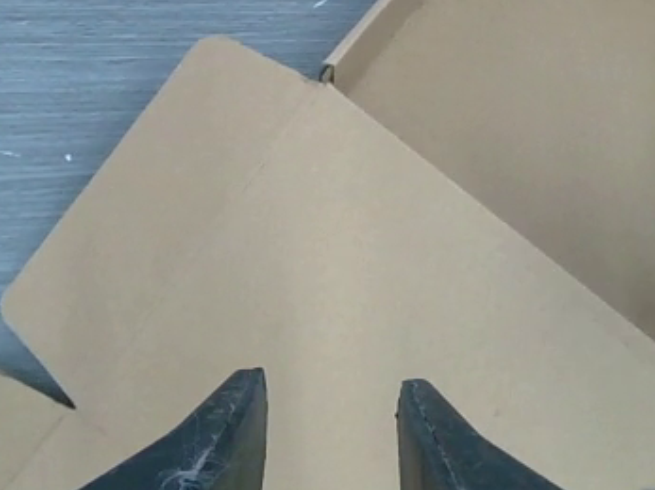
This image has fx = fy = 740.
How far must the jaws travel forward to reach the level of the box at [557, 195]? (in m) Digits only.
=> 0.206
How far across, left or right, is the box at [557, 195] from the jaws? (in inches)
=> right: 4.6
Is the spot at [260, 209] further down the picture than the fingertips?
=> no
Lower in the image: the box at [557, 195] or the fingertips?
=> the fingertips
